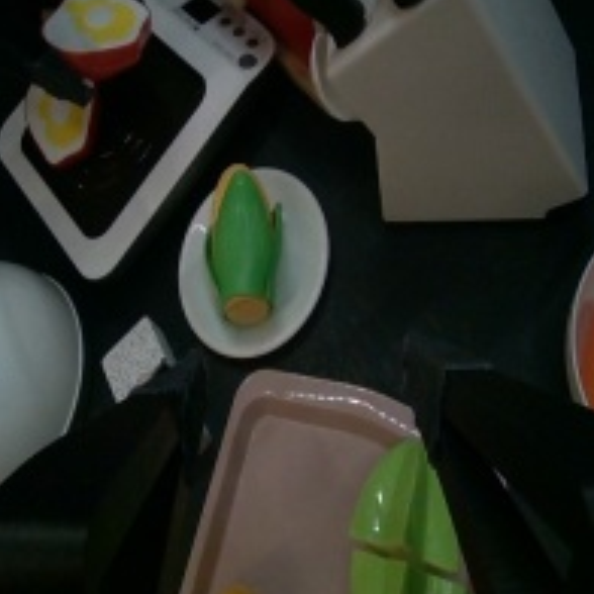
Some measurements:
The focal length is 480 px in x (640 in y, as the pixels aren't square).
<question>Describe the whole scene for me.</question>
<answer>A dark surface is set out with toy food and kitchen items, seen from above between two black gripper fingers. A toy corn cob sits on a white oval plate in the middle, with a pinkish tray holding a bright green toy item below it. Around them are a toy cooktop, a pale block with dark handles, and parts of a couple of bowls.</answer>
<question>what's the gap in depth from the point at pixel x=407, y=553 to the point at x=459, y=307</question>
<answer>64 mm</answer>
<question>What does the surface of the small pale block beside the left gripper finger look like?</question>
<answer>It is whitish with small dark speckles all over.</answer>
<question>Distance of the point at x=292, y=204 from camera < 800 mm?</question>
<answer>yes</answer>
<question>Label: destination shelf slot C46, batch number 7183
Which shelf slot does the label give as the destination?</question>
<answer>Slot C46</answer>
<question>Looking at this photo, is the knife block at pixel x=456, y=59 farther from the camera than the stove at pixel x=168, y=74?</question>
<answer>no</answer>
